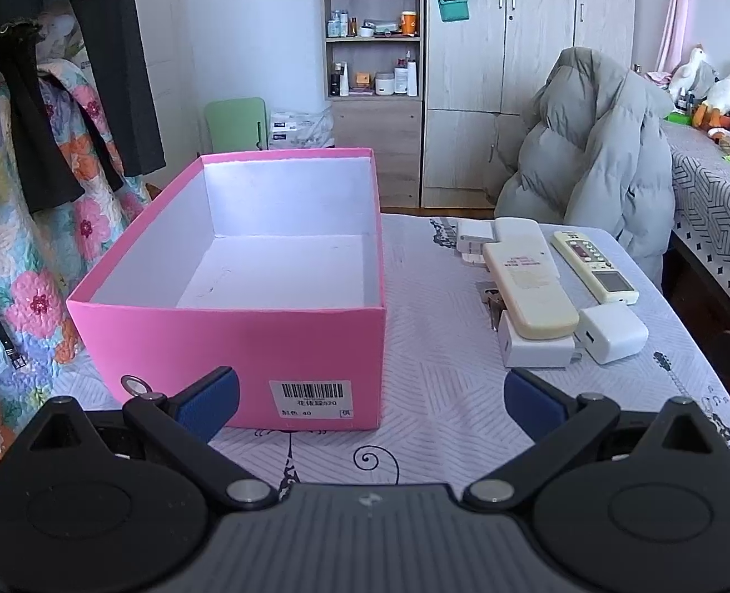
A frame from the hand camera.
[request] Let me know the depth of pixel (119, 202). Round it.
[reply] approx. 1.09m
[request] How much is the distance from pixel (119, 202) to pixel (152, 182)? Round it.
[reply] approx. 0.83m
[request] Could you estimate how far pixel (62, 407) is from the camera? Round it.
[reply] approx. 0.07m
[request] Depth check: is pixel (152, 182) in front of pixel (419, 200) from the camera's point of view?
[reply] yes
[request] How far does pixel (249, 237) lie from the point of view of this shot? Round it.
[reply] approx. 0.52m
